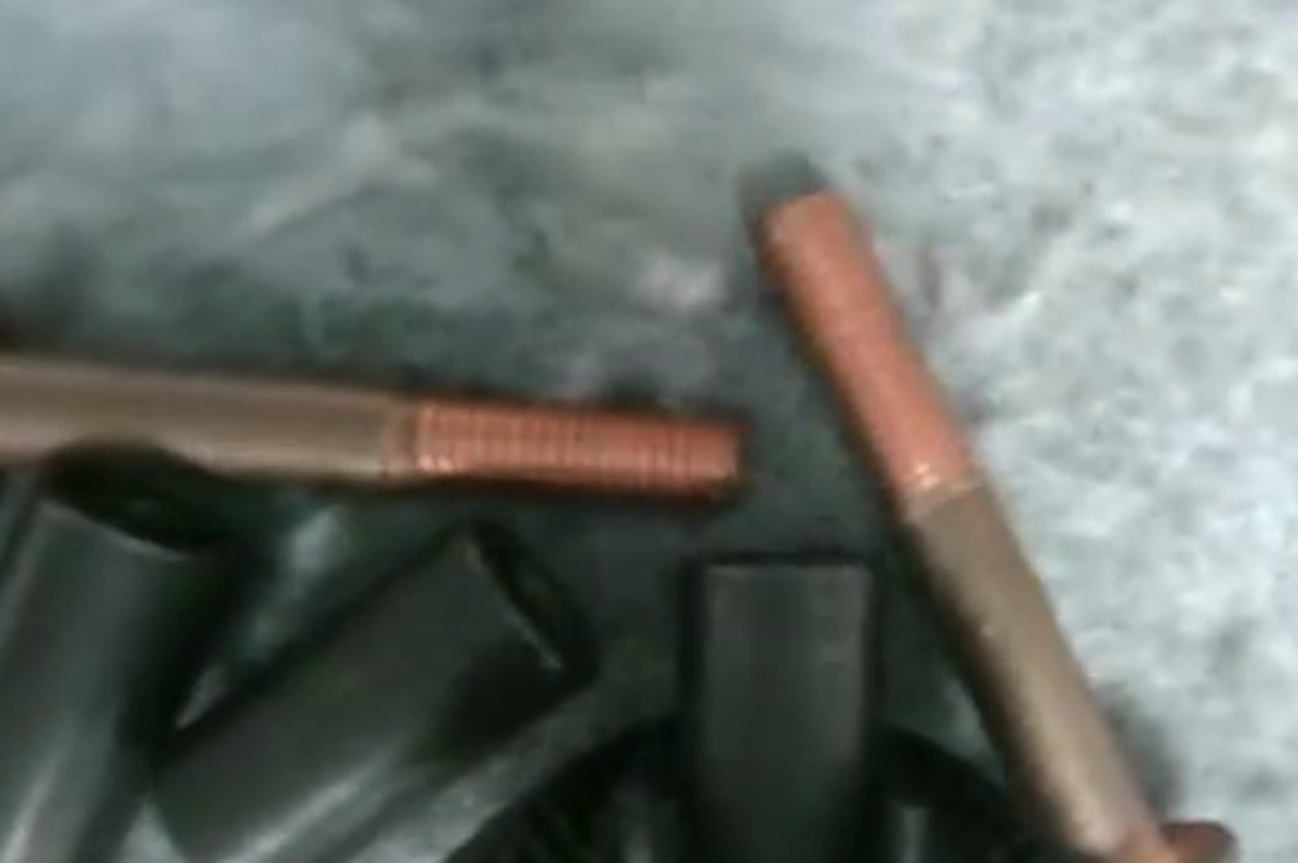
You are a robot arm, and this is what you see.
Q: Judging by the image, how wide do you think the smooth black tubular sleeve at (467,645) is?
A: 0.016 m
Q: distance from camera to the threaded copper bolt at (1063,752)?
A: Close to 0.110 m.
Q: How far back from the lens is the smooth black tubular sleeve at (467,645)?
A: Depth: 0.102 m.
